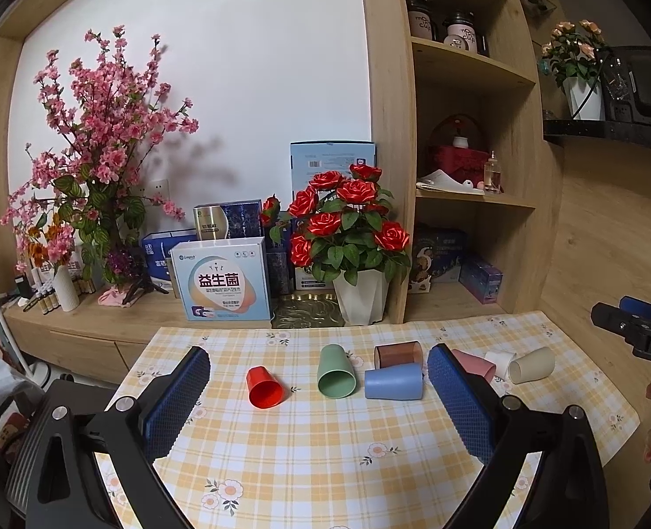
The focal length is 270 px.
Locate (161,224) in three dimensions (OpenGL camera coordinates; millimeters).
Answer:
(-656, 165, -935)

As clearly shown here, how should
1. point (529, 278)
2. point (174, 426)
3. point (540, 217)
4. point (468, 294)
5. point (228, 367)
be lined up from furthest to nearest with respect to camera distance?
point (468, 294)
point (529, 278)
point (540, 217)
point (228, 367)
point (174, 426)

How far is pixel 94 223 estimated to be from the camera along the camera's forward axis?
2.359 ft

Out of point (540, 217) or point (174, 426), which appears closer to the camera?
point (174, 426)

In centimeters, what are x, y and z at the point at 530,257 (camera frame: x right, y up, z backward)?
(62.9, 2.4, -65.2)

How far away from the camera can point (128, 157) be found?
747 mm

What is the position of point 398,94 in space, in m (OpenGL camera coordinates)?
(0.180, 0.413, -0.546)

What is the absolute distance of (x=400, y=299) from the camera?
673mm

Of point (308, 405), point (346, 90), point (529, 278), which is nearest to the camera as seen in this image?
point (308, 405)

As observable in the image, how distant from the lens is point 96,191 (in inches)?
25.42

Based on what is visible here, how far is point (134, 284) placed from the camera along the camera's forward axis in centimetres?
86.7

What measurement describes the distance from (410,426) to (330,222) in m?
0.413

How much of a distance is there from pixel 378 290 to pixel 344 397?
0.293m

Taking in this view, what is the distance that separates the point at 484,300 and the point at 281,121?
92.8cm

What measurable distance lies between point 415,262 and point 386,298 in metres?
0.199

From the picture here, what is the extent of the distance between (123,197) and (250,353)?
0.729m

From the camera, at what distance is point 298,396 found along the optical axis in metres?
0.476

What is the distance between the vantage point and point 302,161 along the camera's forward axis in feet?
2.659

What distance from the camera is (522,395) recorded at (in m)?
0.409

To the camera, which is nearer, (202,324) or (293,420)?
(293,420)

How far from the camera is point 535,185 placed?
0.585 metres

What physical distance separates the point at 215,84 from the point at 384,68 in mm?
588
